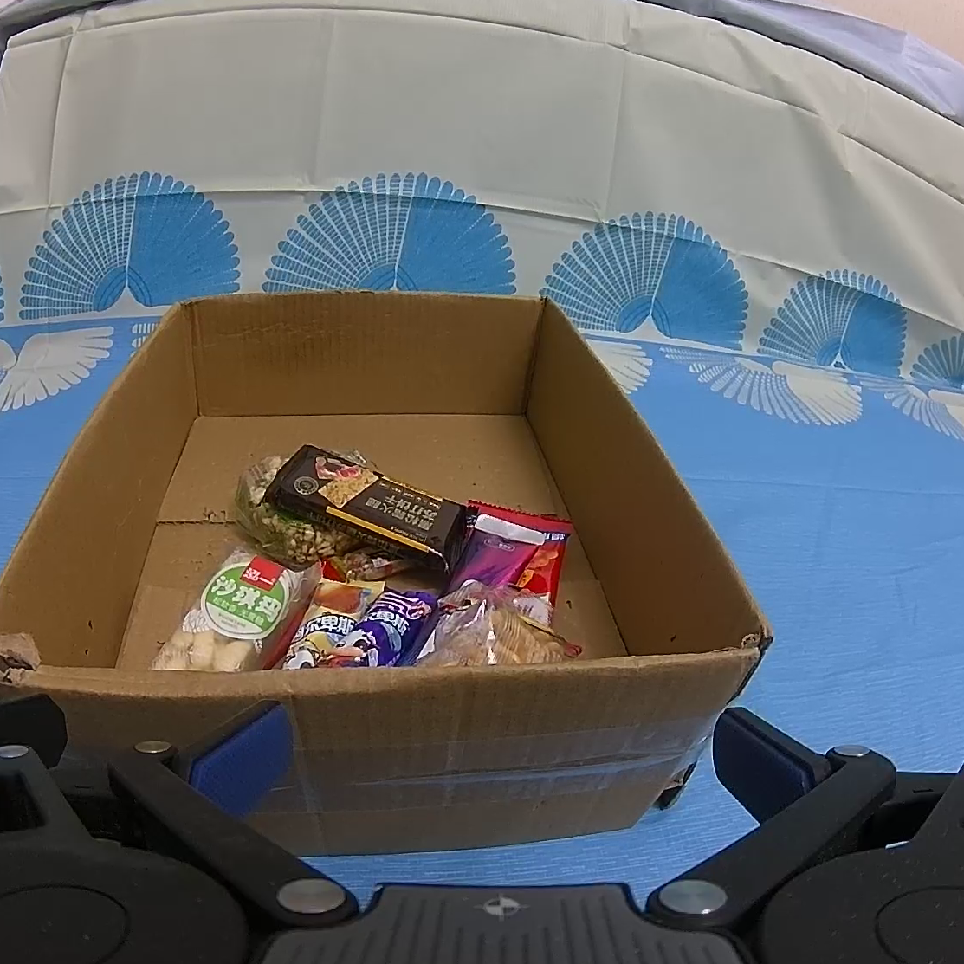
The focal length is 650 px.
**Question:** Would the dark snack bar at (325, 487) sit on the right once the photo is rotated through 180 degrees?
**Answer:** Yes

**Question:** Which way should the dark snack bar slide to reach the farther side edge of the photo, right or left?
**Answer:** Right

